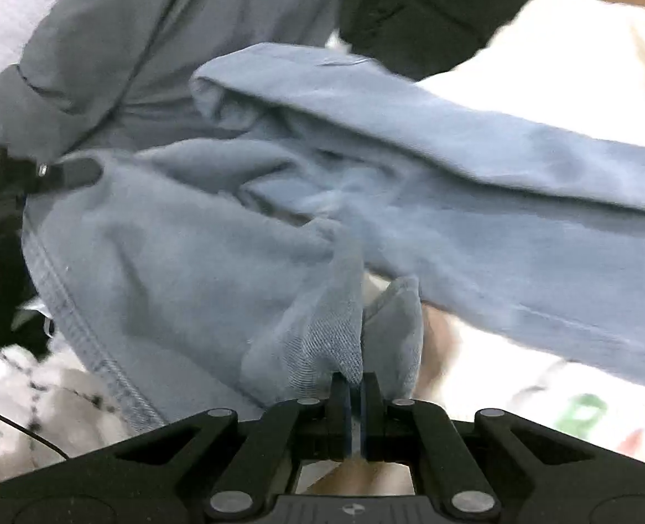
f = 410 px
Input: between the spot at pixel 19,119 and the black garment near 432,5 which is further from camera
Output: the spot at pixel 19,119
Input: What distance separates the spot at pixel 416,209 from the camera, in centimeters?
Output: 31.6cm
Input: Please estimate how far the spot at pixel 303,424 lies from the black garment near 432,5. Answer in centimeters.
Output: 50.4cm
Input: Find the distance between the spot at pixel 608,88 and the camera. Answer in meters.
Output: 0.300m
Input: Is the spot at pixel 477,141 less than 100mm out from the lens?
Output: no
